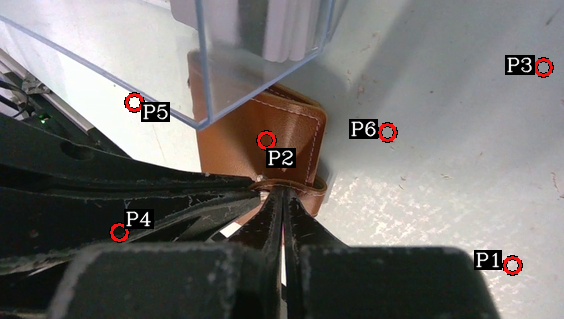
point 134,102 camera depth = 221 mm
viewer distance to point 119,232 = 86 mm
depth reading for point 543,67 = 78 mm
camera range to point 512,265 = 114 mm
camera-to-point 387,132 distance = 115 mm
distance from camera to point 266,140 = 141 mm
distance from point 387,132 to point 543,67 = 49 mm
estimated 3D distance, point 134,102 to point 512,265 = 251 mm
